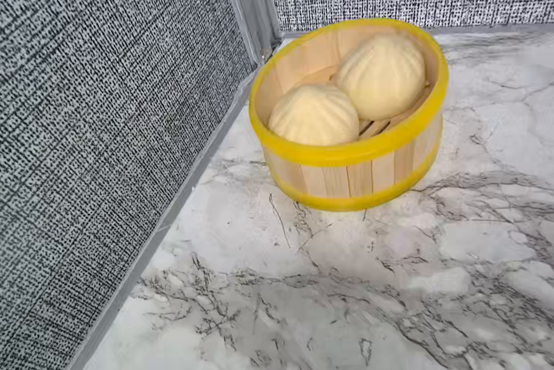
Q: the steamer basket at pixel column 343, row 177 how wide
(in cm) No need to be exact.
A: 14 cm.
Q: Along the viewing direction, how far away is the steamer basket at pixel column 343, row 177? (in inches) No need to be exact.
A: 10 in.
